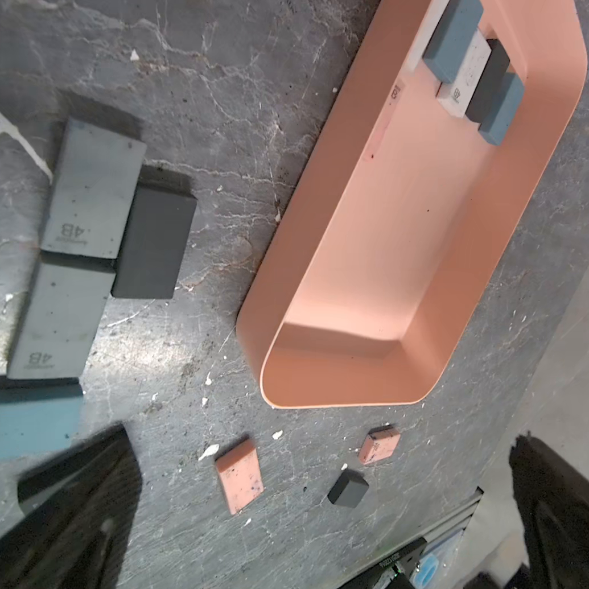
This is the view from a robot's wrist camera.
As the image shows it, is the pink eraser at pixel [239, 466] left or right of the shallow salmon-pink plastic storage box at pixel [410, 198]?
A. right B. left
B.
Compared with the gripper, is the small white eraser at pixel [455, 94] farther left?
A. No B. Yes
A.
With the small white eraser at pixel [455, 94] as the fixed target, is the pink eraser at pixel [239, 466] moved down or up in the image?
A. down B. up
B.
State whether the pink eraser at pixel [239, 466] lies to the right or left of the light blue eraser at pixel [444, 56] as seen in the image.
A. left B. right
A.
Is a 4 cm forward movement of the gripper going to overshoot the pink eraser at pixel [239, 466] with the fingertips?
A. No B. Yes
A.
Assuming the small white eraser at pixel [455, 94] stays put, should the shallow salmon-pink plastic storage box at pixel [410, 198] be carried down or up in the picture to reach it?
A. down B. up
B.
